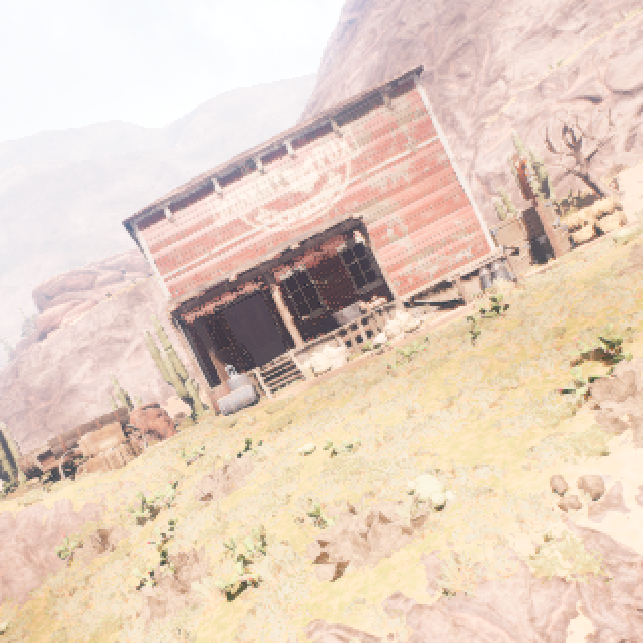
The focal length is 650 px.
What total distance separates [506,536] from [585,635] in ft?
4.50

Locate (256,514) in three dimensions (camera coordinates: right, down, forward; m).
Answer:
(-1.10, 3.26, 10.59)

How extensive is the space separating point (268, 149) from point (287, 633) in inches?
686

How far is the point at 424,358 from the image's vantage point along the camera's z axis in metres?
13.2

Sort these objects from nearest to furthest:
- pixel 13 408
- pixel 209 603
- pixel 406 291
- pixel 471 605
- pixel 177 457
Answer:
1. pixel 471 605
2. pixel 209 603
3. pixel 177 457
4. pixel 406 291
5. pixel 13 408

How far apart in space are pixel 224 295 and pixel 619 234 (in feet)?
36.4

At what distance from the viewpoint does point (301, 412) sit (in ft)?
46.5

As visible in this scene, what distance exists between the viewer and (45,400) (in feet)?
170

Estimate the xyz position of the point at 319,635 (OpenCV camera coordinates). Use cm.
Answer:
(-1, 343, 673)

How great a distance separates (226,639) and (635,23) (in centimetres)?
3695

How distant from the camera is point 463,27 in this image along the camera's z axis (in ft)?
174

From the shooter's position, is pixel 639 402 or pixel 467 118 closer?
pixel 639 402

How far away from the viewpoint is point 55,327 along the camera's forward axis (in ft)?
194

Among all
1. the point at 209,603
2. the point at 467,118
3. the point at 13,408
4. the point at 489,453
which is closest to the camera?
the point at 209,603

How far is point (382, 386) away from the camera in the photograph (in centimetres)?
1284

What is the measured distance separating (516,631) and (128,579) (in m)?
7.20

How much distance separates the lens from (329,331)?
69.9 ft

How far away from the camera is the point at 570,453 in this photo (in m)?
7.89

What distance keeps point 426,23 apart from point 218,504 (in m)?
51.0

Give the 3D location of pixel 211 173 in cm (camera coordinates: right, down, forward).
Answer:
(-373, -468, 2208)

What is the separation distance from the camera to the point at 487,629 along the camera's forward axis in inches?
240

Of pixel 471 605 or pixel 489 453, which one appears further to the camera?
pixel 489 453

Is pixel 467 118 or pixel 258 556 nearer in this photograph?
pixel 258 556
